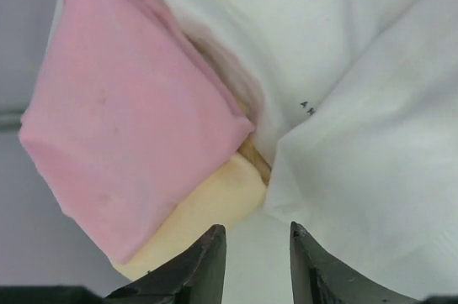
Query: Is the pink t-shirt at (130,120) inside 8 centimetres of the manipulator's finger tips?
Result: No.
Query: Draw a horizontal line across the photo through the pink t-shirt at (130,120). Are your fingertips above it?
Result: No.
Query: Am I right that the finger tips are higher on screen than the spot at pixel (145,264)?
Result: Yes.
